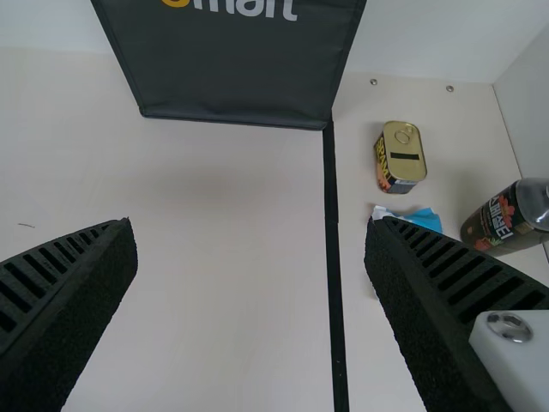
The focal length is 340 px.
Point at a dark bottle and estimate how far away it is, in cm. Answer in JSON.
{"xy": [506, 216], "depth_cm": 38.7}
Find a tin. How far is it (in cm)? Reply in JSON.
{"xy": [400, 157], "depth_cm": 47.0}
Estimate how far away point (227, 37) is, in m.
0.395
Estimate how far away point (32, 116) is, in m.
0.510
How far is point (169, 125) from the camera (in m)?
0.519
